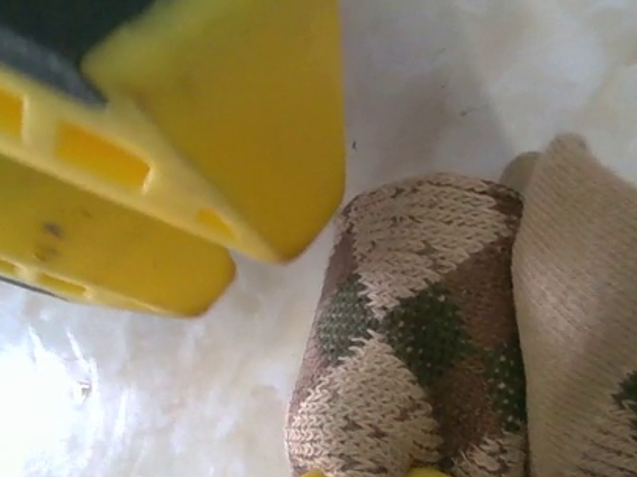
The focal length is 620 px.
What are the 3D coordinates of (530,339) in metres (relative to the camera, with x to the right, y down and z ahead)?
(0.031, 0.015, 0.087)

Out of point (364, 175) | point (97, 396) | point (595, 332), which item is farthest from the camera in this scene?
point (97, 396)

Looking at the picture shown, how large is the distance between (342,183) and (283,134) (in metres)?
0.016

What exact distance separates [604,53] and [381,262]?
75mm

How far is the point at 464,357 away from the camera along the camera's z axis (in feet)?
0.289

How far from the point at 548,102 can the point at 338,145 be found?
71 millimetres

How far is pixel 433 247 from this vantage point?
3.71 inches

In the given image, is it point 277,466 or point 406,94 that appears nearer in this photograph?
point 277,466

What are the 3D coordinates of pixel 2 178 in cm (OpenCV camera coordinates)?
(-5.9, -1.1, 12.0)

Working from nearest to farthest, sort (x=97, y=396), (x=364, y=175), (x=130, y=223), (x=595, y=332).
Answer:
(x=595, y=332)
(x=130, y=223)
(x=364, y=175)
(x=97, y=396)

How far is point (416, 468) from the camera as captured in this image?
0.086 m

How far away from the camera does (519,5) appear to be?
0.491 ft

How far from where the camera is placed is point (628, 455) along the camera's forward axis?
8.1 centimetres

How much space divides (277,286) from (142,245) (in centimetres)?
4.0

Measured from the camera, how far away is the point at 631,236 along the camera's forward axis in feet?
0.265

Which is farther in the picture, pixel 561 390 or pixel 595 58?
pixel 595 58

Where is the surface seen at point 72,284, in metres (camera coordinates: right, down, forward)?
(-0.050, 0.010, 0.128)

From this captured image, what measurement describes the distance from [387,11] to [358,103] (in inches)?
1.22

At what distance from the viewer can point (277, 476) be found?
13.1 cm

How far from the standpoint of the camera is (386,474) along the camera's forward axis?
83 mm

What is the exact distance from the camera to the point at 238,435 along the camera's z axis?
14.2 cm

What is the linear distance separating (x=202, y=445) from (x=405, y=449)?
0.077m
